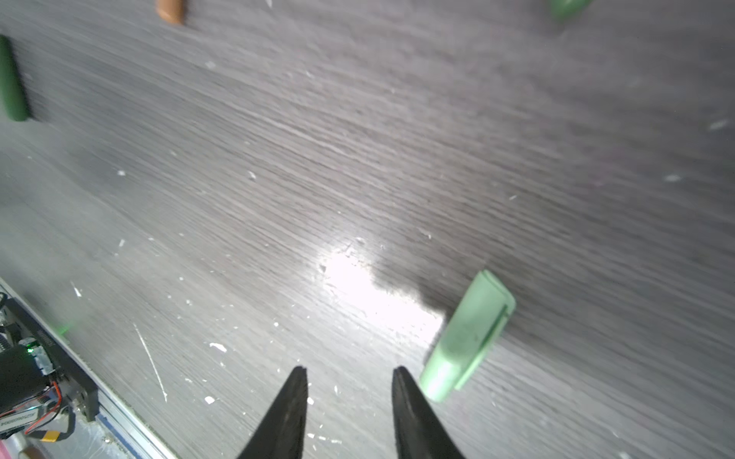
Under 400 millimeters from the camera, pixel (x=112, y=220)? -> Yes
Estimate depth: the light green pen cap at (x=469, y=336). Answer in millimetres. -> 105
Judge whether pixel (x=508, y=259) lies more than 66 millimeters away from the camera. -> Yes
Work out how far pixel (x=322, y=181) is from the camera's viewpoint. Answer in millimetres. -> 120
